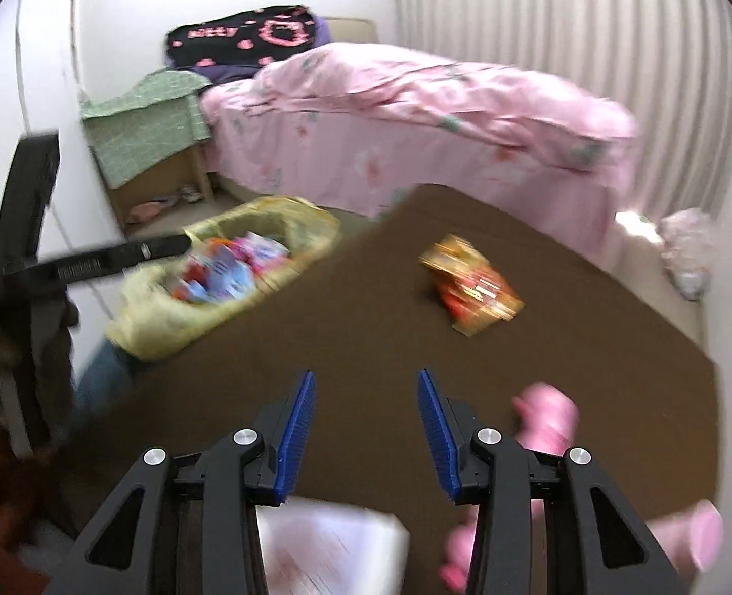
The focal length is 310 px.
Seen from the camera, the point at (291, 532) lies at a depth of 125 mm.
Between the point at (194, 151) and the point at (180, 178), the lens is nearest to the point at (194, 151).
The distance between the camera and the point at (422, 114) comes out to 503 mm.
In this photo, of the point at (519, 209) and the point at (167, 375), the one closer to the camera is the point at (167, 375).
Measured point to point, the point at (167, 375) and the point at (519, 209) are 524 mm apart.
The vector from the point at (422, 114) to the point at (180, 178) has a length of 1720 mm.
